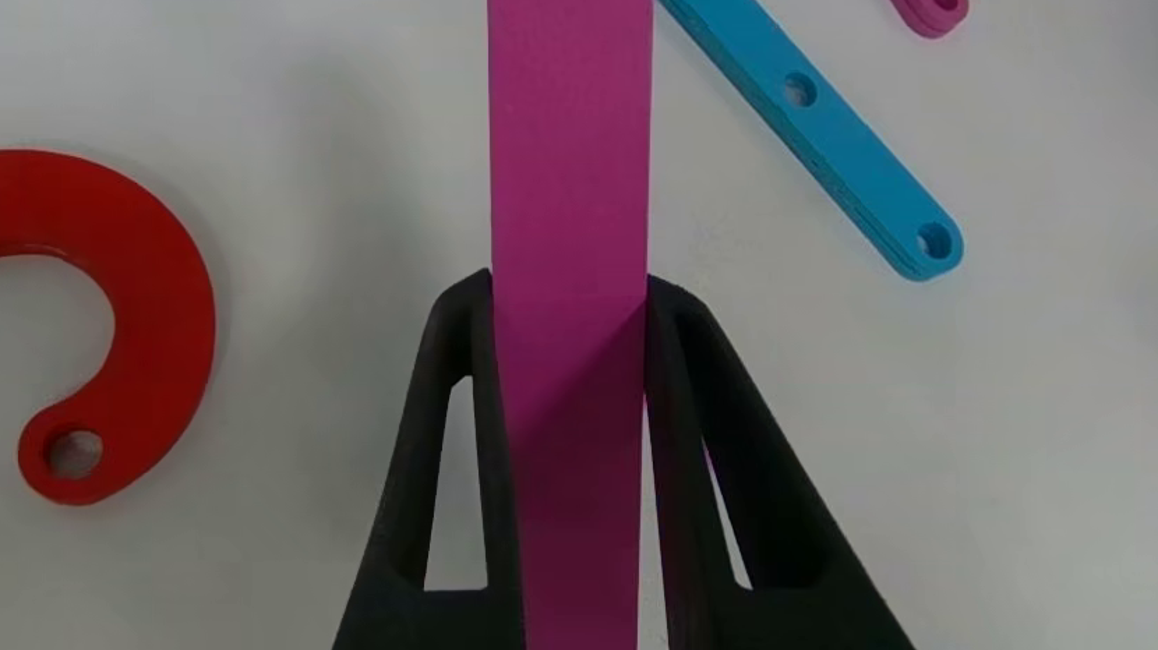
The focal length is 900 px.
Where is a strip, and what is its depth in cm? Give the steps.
Pixel: (569, 126)
Edge pixels: (493, 297), (646, 297)
Size in pixels = 646 - 493 = 153 px
Physical size ≈ 1.9 cm
Distance = focal length * physical size / size in pixels = 900 * 1.9 / 153 = 11.2 cm
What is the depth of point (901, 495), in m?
0.206
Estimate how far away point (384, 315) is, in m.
0.186
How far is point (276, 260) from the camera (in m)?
0.183
